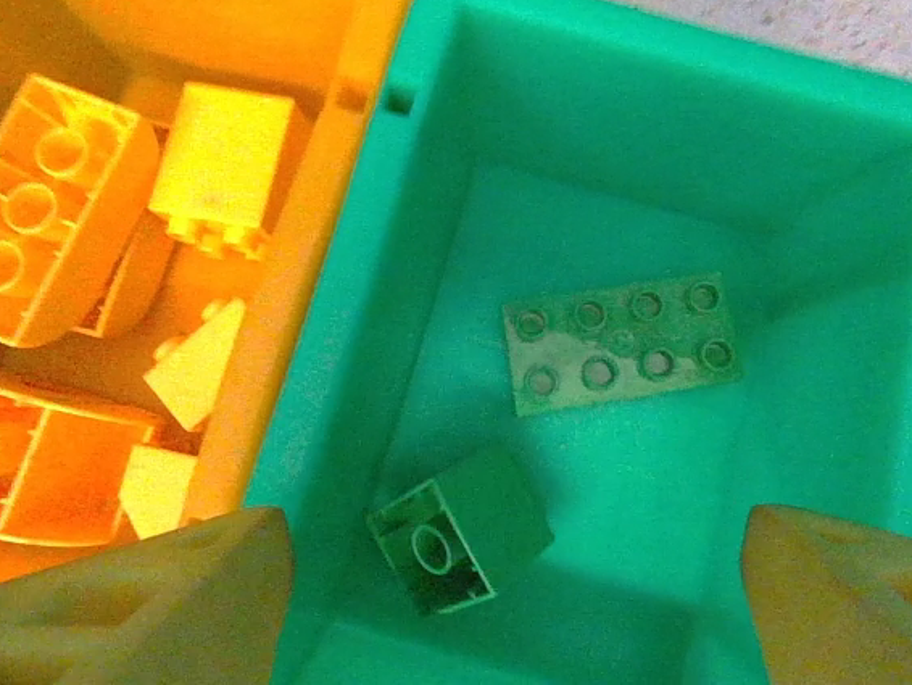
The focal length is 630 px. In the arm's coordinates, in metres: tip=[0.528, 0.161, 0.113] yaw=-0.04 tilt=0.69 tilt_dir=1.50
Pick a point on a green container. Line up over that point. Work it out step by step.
Green container: pixel (698, 65)
Where the gripper would land: (510, 503)
Gap right in the image ≈ 0.039 m
Gap up in the image ≈ 0.089 m
Image right, in the arm's axes = (cos(yaw), sin(yaw)) = (cos(-0.04), sin(-0.04)) = (0.999, -0.040)
Image up, in the arm's axes = (-sin(yaw), cos(yaw)) = (0.040, 0.999)
Move = gap right × image right + gap up × image up = 0.039 × (0.999, -0.040) + 0.089 × (0.040, 0.999) = (0.043, 0.087) m
Goal = tip + move = (0.528, 0.161) + (0.043, 0.087) = (0.571, 0.248) m
Length of the move = √(0.043² + 0.087²) = 0.097 m
Lined up to begin with (within 0.02 m)? 0.097 ≥ 0.02, so no
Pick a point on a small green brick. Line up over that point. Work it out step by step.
Small green brick: pixel (464, 532)
Where the gripper would land: (510, 503)
Gap right in the image ≈ -0.011 m
Gap up in the image ≈ -0.006 m
Image right, in the arm's axes = (cos(yaw), sin(yaw)) = (cos(-0.04), sin(-0.04)) = (0.999, -0.040)
Image up, in the arm's axes = (-sin(yaw), cos(yaw)) = (0.040, 0.999)
Move = gap right × image right + gap up × image up = -0.011 × (0.999, -0.040) + (-0.006) × (0.040, 0.999) = (-0.011, -0.006) m
Goal = tip + move = (0.528, 0.161) + (-0.011, -0.006) = (0.517, 0.155) m
Length of the move = √((-0.011)² + (-0.006)²) = 0.013 m
Lined up to begin with (within 0.02 m)? 0.013 < 0.02, so yes
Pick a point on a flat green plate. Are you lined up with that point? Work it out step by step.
Flat green plate: pixel (622, 344)
Where the gripper would land: (510, 503)
Gap right in the image ≈ 0.032 m
Gap up in the image ≈ 0.041 m
Image right, in the arm's axes = (cos(yaw), sin(yaw)) = (cos(-0.04), sin(-0.04)) = (0.999, -0.040)
Image up, in the arm's axes = (-sin(yaw), cos(yaw)) = (0.040, 0.999)
Move = gap right × image right + gap up × image up = 0.032 × (0.999, -0.040) + 0.041 × (0.040, 0.999) = (0.034, 0.040) m
Goal = tip + move = (0.528, 0.161) + (0.034, 0.040) = (0.562, 0.201) m
Length of the move = √(0.034² + 0.040²) = 0.052 m
Lined up (within 0.02 m)? 0.052 ≥ 0.02, so no
